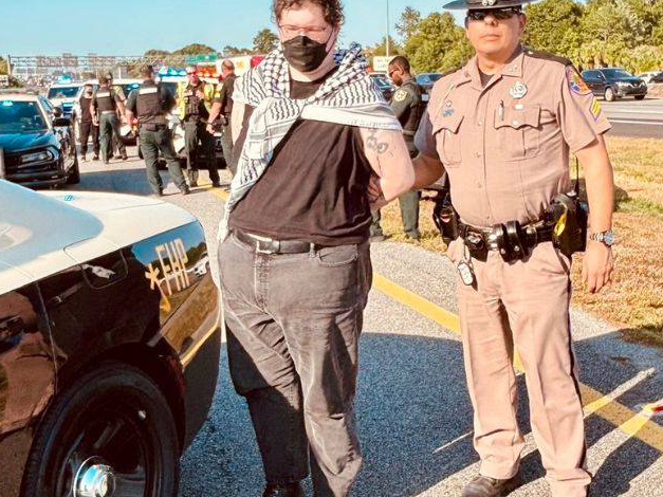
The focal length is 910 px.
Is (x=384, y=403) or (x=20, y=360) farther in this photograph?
(x=384, y=403)

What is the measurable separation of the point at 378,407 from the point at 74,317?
214cm

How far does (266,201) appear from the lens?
2.98m

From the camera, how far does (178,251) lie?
3.31 m

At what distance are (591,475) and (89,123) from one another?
64.3 feet

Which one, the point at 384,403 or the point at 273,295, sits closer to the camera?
the point at 273,295

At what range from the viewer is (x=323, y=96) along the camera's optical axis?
2921mm

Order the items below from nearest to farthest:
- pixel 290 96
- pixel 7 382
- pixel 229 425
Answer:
pixel 7 382 → pixel 290 96 → pixel 229 425

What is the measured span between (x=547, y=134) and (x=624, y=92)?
4322 centimetres

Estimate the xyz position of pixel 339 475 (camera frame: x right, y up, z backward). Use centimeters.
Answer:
(3, -78, -315)

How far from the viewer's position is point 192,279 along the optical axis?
3366mm

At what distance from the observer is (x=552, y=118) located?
315cm

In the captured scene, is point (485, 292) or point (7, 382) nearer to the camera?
point (7, 382)

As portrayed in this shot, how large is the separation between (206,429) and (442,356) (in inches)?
62.1

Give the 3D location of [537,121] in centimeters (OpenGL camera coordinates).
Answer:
(73, 45, -315)

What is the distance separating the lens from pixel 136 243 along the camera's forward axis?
3.06 m

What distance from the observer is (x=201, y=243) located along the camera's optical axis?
11.6 ft

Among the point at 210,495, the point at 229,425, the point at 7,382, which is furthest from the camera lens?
the point at 229,425

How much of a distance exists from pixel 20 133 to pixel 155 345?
10980 millimetres

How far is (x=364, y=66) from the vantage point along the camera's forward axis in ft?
9.87

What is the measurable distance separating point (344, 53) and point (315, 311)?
2.85ft

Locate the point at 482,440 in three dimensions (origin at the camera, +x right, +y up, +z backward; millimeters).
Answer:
(589, -747, -3511)

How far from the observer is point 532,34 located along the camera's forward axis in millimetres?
75411
